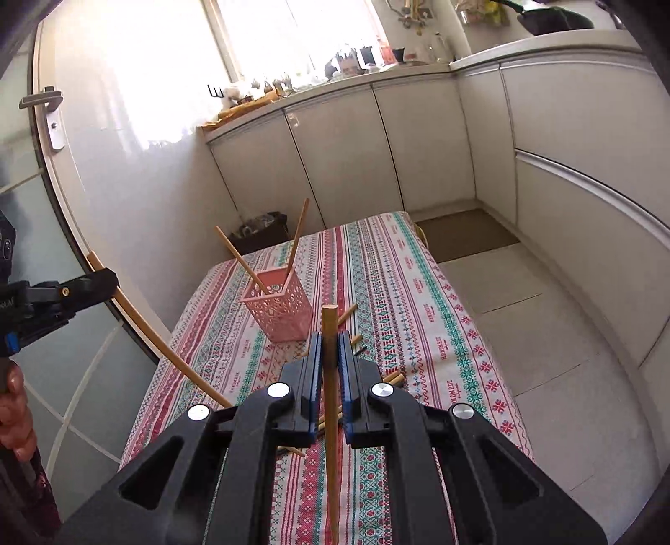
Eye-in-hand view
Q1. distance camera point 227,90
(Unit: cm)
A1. 124.4 cm

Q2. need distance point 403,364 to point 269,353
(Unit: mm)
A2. 216 mm

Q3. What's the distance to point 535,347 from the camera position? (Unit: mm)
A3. 518 mm

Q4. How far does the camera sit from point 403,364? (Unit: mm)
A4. 302 mm

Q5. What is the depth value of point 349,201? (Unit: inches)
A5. 47.0 in

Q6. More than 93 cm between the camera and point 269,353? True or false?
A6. false

